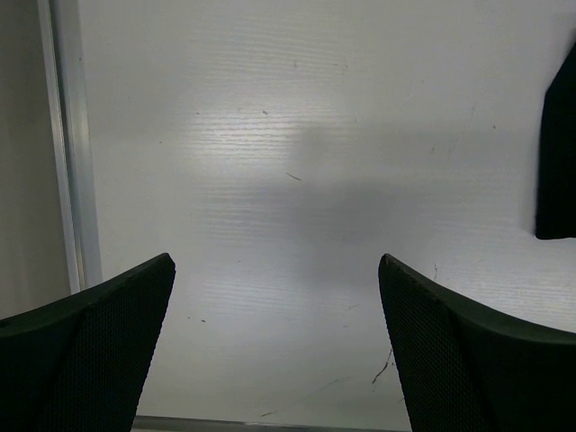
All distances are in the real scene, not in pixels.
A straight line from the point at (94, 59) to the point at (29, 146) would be 9.5 cm long.
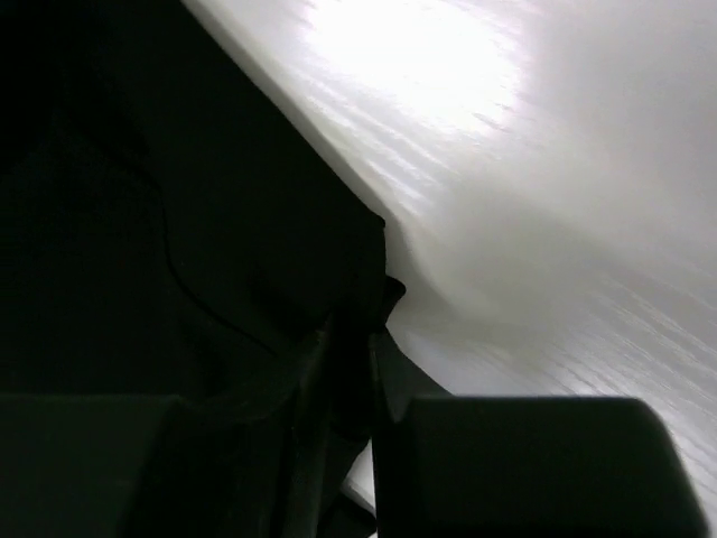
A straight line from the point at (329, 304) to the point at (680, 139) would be 11.0 cm long.
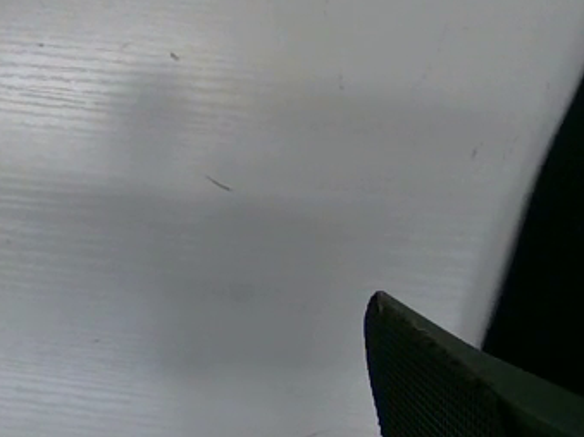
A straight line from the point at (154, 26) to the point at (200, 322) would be 13.0 cm long.
